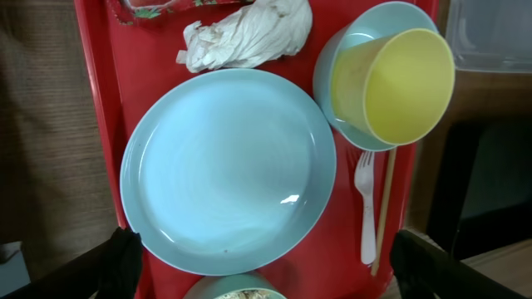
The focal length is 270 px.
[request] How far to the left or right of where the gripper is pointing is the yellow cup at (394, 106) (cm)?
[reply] 10.0cm right.
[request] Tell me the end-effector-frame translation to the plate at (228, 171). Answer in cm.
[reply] 3.3cm left, 5.0cm down, 13.5cm forward.
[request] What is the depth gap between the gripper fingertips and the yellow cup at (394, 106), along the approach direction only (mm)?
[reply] 131mm.
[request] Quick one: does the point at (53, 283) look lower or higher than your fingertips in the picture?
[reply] Lower.
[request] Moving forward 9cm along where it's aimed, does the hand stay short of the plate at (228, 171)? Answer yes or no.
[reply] Yes.
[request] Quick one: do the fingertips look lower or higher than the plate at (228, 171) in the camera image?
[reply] Lower.
